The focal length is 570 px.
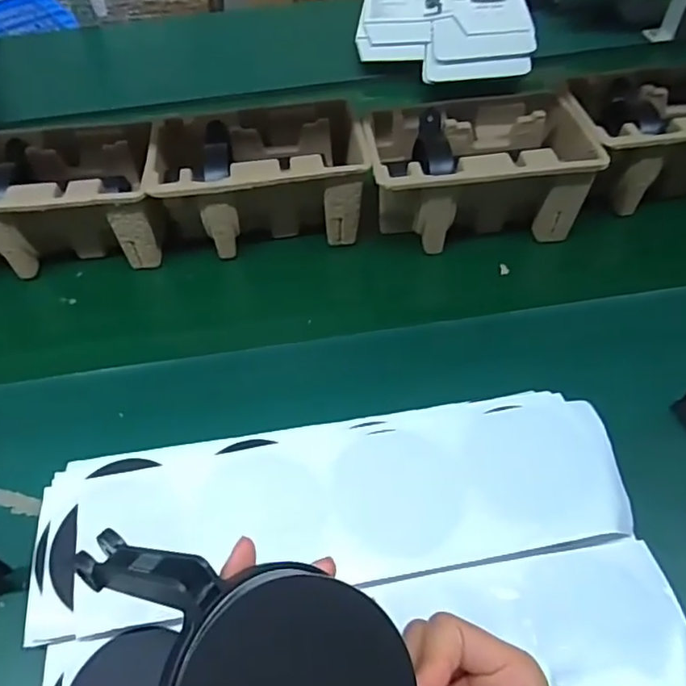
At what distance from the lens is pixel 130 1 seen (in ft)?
5.421

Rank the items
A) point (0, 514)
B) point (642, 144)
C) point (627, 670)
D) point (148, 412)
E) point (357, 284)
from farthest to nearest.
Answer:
point (357, 284)
point (642, 144)
point (148, 412)
point (0, 514)
point (627, 670)

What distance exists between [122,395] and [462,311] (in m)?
0.387

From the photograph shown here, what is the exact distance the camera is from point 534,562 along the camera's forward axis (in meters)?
0.412

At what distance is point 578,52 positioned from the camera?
1.013 meters

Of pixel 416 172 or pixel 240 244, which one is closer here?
pixel 416 172

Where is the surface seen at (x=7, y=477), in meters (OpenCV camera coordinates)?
(-0.277, 0.110, 0.460)

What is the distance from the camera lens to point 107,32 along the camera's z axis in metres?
1.047

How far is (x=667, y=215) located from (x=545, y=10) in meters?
0.549

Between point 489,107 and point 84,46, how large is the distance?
0.832 metres

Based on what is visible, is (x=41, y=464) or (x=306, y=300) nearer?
(x=41, y=464)

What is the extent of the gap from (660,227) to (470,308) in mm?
238

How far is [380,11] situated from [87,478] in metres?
0.886

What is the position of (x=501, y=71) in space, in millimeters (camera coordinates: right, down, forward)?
(232, -400, 830)

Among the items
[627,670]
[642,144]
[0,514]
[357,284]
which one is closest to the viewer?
[627,670]

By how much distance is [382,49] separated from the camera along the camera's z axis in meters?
0.893

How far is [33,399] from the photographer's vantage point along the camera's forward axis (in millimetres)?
479

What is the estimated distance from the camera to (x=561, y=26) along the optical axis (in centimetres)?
100.1

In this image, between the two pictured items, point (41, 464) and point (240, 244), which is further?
point (240, 244)

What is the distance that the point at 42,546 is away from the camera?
0.399 metres

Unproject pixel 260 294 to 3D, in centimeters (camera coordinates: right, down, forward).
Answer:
(-10.1, -6.0, 68.0)

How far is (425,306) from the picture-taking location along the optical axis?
26.66 inches

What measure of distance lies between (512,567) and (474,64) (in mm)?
721
